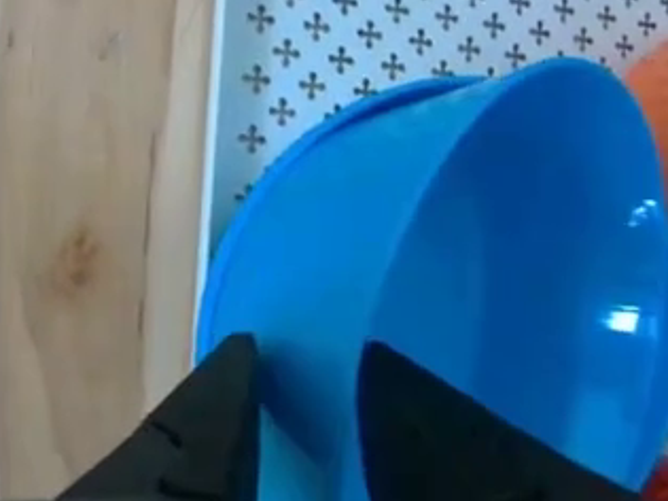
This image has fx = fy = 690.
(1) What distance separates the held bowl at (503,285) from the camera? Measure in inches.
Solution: 6.8 in.
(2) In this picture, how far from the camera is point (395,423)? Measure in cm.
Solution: 8.5 cm.
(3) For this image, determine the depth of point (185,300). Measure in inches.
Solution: 7.3 in.
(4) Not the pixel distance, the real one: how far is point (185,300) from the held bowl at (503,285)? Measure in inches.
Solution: 3.3 in.
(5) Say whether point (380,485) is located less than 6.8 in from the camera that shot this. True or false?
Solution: True.
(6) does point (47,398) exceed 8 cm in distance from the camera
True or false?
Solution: True.
